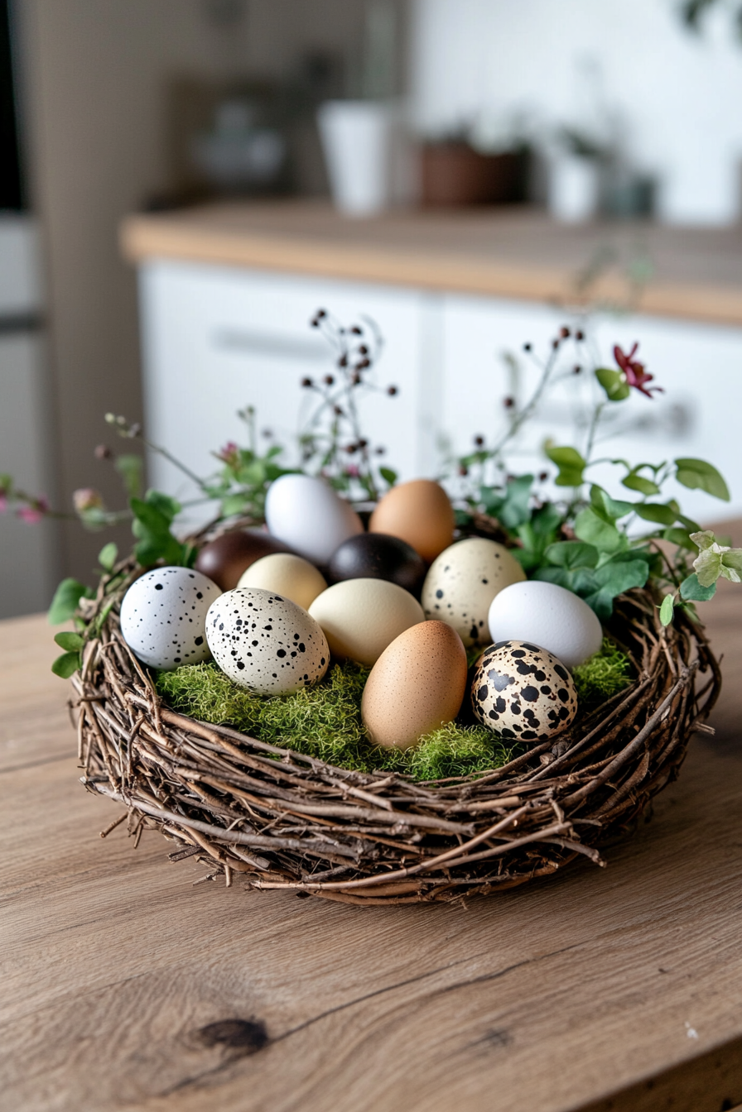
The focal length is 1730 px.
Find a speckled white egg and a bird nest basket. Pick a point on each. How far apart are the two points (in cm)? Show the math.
Speckled white egg: pixel (266, 642), depth ~ 71.5 cm
Bird nest basket: pixel (387, 811), depth ~ 64.3 cm
Gap in the image plane ~ 7.7 cm
Depth gap = 71.5 - 64.3 = 7.2 cm
Total distance = sqrt(gap in the image plane**2 + depth gap**2) = sqrt(7.7**2 + 7.2**2) = 10.5 cm
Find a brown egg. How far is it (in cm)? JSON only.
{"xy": [415, 685], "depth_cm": 70.6}
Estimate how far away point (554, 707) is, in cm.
69.5
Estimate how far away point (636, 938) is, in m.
0.67
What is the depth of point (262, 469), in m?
0.87
